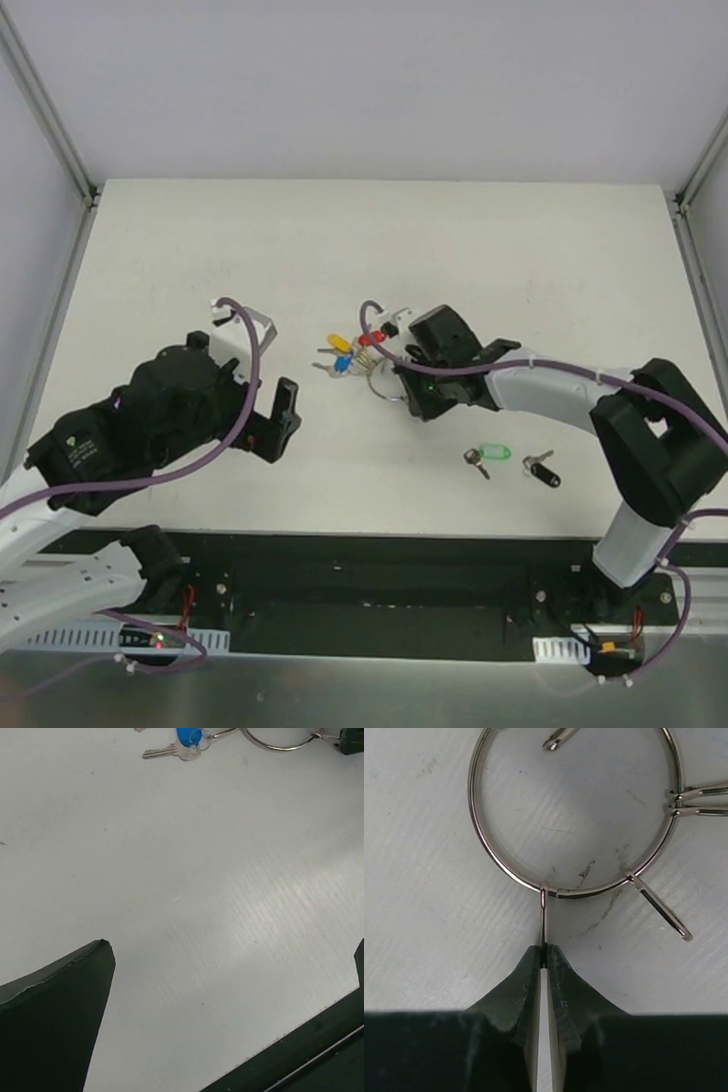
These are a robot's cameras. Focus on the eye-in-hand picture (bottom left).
- sensor-to-spot at column 223, row 881 distance: 367 mm.
- sensor-to-spot at column 228, row 800 distance: 372 mm.
- sensor-to-spot at column 32, row 812 distance: 386 mm.
